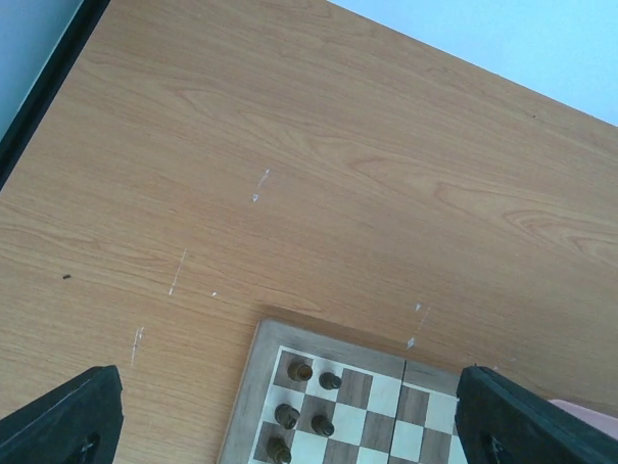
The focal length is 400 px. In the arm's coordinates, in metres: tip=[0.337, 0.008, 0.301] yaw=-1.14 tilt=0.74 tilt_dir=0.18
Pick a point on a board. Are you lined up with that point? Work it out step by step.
Board: pixel (394, 439)
Going straight down, the gripper lands at: (222, 369)
Gap right in the picture ≈ 0.155 m
Gap up in the picture ≈ -0.061 m
Picture right, in the arm's axes = (cos(yaw), sin(yaw)) = (cos(-1.14), sin(-1.14)) = (0.418, -0.909)
Picture up, in the arm's axes = (-sin(yaw), cos(yaw)) = (0.909, 0.418)
Move = gap right × picture right + gap up × picture up = 0.155 × (0.418, -0.909) + (-0.061) × (0.909, 0.418) = (0.009, -0.166) m
New position = tip + move = (0.337, 0.008) + (0.009, -0.166) = (0.346, -0.158) m
Length of the move = √(0.009² + (-0.166)²) = 0.166 m
Lined up (within 0.02 m)? 0.166 ≥ 0.02, so no
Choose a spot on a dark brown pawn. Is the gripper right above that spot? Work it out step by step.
Dark brown pawn: pixel (322, 424)
Going straight down, the gripper lands at: (222, 369)
Gap right in the picture ≈ 0.080 m
Gap up in the picture ≈ -0.043 m
Picture right, in the arm's axes = (cos(yaw), sin(yaw)) = (cos(-1.14), sin(-1.14)) = (0.418, -0.909)
Picture up, in the arm's axes = (-sin(yaw), cos(yaw)) = (0.909, 0.418)
Move = gap right × picture right + gap up × picture up = 0.080 × (0.418, -0.909) + (-0.043) × (0.909, 0.418) = (-0.006, -0.091) m
New position = tip + move = (0.337, 0.008) + (-0.006, -0.091) = (0.331, -0.083) m
Length of the move = √((-0.006)² + (-0.091)²) = 0.091 m
Lined up (within 0.02 m)? 0.091 ≥ 0.02, so no
